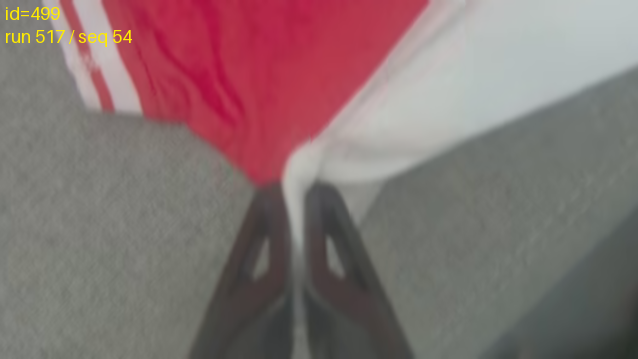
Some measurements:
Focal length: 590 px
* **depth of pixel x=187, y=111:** 18.5 centimetres.
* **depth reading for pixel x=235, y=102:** 18.1 centimetres.
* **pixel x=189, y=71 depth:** 18.1 centimetres.
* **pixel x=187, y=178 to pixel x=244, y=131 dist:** 2.5 centimetres.
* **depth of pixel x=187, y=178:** 19.1 centimetres.
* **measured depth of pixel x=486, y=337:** 19.8 centimetres.
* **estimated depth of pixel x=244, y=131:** 18.3 centimetres.
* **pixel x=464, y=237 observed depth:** 19.2 centimetres.
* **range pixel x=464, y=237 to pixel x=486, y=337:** 3.3 centimetres.
